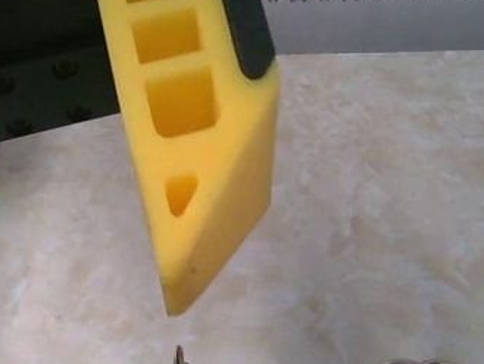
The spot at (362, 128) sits 56.3 centimetres from the camera.
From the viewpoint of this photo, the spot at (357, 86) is 62.6 centimetres away.
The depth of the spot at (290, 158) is 52.2 centimetres.
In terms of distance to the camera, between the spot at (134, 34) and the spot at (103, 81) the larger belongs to the spot at (103, 81).
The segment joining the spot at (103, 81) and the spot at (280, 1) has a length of 59.7 centimetres.
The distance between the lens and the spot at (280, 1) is 70.8 centimetres.
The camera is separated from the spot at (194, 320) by 37.4 centimetres.
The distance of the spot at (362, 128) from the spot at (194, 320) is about 27.4 centimetres.
